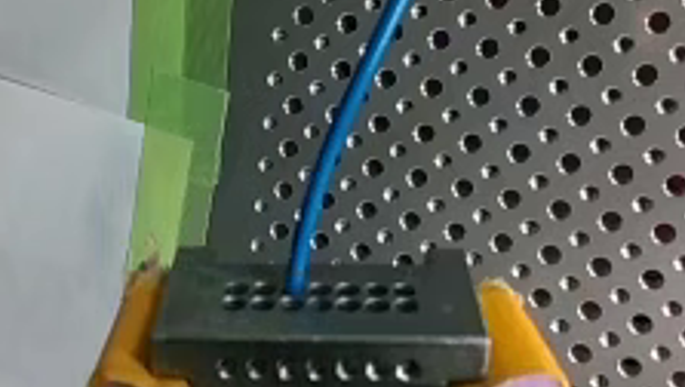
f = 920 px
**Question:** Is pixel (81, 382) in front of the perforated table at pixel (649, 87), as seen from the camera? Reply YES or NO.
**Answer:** NO.

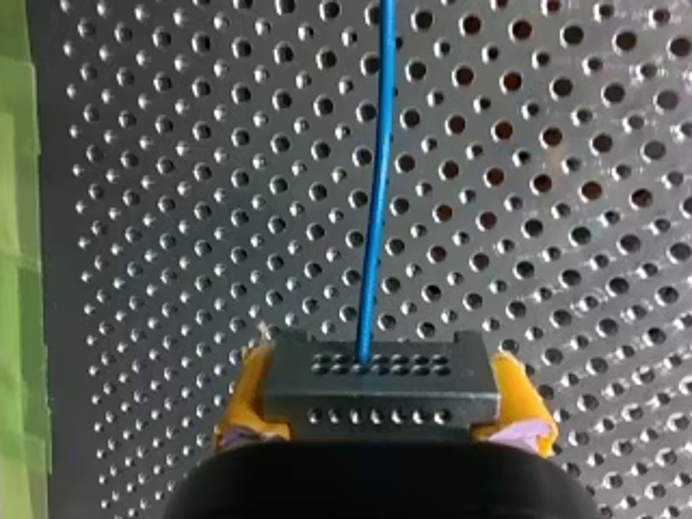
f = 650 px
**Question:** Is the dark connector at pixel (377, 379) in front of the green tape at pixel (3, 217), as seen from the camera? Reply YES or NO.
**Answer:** YES.

